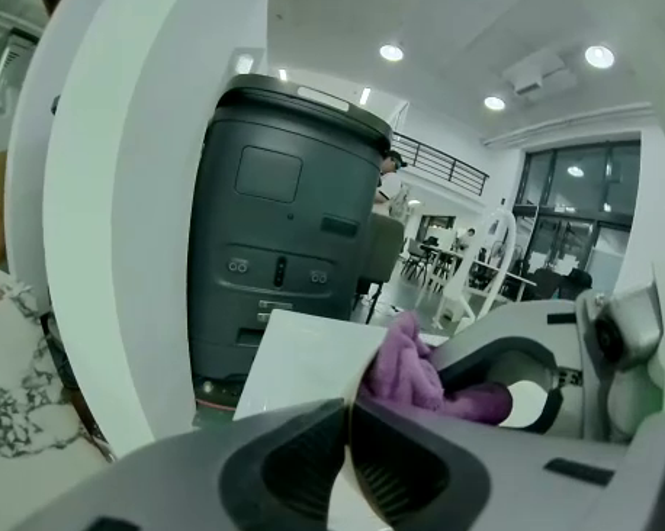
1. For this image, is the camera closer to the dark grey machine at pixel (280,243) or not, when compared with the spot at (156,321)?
No
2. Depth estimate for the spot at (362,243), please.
684 millimeters
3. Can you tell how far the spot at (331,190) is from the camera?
584 millimeters
